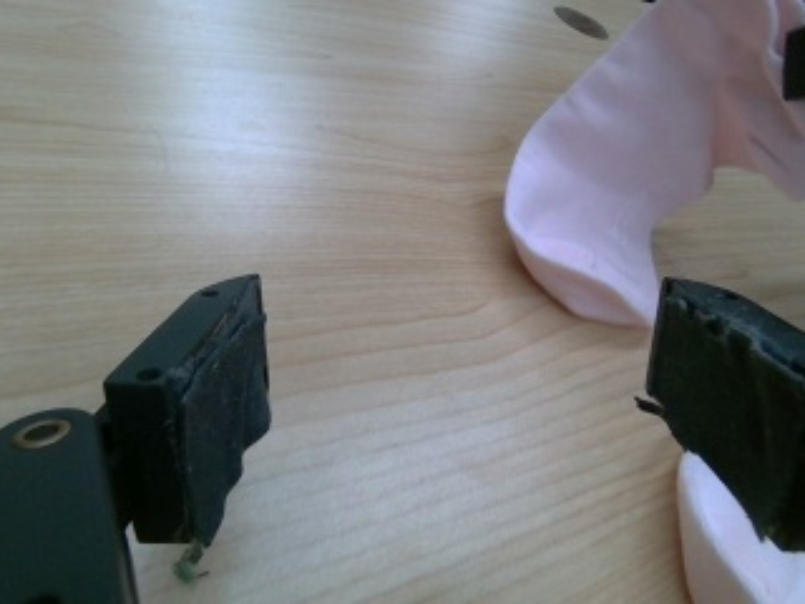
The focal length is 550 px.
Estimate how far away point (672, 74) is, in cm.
19.2
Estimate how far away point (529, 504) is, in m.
0.144
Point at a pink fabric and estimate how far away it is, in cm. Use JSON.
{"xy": [672, 111], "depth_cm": 19.8}
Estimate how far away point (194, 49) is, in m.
0.228
